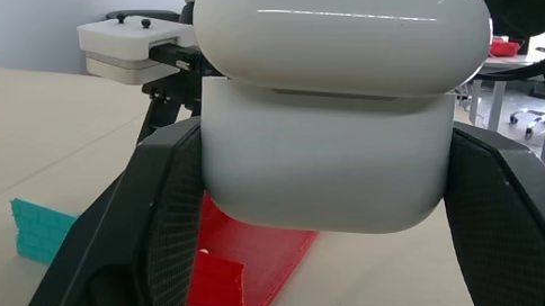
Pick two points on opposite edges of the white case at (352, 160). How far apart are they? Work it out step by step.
Real size ≈ 4.8 cm
Edge pixels: (203, 150), (446, 167)
Size in the image = √((446 - 203)² + (167 - 150)²) = 244 px
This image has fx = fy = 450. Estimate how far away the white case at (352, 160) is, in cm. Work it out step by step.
Depth = focal length · real size / size in the image = 450 · 4.8 / 244 = 8.9 cm
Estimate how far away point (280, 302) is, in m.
0.261
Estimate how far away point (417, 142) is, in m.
0.083
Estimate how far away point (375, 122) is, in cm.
8.4
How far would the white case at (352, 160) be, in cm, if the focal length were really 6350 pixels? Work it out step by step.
Depth = focal length · real size / size in the image = 6350 · 4.8 / 244 = 124.9 cm
